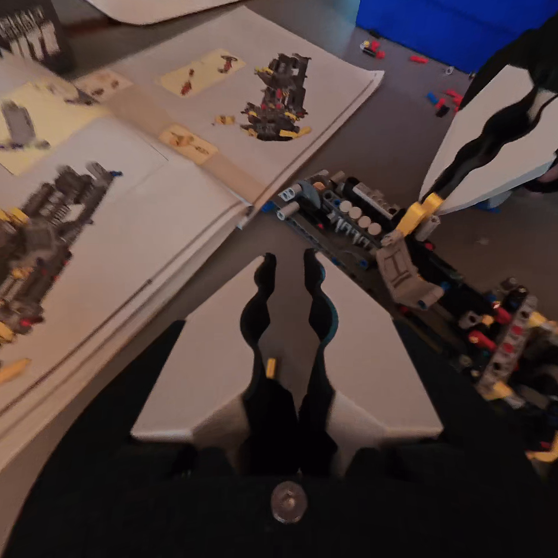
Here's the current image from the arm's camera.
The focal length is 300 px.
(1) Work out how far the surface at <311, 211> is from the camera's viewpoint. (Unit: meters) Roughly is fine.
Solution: Roughly 0.22 m.
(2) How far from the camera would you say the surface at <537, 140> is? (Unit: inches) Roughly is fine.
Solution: Roughly 7 in.
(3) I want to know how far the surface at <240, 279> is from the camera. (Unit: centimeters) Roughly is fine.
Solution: Roughly 12 cm.
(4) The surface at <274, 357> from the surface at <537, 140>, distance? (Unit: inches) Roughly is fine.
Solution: Roughly 8 in.
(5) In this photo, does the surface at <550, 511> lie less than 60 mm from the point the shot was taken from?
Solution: No.
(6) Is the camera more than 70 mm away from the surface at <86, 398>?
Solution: Yes.
